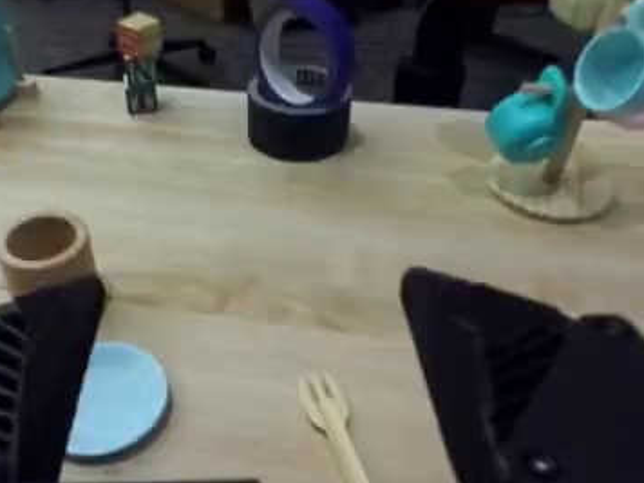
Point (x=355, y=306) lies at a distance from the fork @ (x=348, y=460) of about 12.0 cm.
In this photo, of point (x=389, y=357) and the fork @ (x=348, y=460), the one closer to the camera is the fork @ (x=348, y=460).
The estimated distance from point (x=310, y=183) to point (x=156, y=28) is 20.7 cm.
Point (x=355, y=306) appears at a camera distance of 45.6 cm.
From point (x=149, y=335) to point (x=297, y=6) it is 29.4 cm.
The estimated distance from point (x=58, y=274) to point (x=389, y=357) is 21.2 cm.
